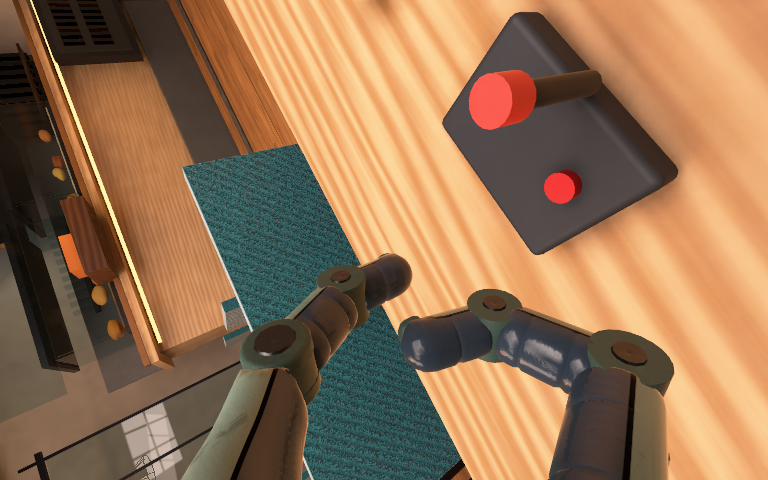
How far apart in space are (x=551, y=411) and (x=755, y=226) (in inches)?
12.35

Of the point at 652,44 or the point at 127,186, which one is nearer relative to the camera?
the point at 652,44

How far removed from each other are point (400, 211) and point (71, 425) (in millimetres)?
6174

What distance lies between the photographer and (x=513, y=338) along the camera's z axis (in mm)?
62

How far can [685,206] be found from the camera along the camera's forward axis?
10.24 inches

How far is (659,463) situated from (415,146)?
47.3cm

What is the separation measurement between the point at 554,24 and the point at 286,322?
34.3 centimetres

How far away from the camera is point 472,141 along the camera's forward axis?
35.2 centimetres

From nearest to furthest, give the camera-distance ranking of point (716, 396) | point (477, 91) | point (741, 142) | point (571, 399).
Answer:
1. point (571, 399)
2. point (477, 91)
3. point (741, 142)
4. point (716, 396)

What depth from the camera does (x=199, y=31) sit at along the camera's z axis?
409.3 centimetres

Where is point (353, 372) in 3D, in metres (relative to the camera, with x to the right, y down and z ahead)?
(-0.081, 0.351, 0.908)

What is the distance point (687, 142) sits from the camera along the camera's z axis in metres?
0.25

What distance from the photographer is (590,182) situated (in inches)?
10.69

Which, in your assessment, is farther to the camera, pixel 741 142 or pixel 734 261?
pixel 734 261

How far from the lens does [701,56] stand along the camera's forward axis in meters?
0.23

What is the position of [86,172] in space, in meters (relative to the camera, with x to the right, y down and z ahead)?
(-3.117, -0.707, 3.589)

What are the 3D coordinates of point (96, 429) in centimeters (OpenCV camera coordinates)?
(-381.2, 251.2, 454.1)

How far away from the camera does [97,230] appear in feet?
10.52

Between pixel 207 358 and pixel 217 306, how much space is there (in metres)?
2.14

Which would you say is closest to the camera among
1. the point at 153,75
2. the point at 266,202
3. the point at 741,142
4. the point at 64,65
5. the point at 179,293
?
the point at 741,142

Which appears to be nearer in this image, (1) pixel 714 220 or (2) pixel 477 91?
(2) pixel 477 91

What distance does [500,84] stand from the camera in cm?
18.5

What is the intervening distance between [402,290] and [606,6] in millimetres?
304
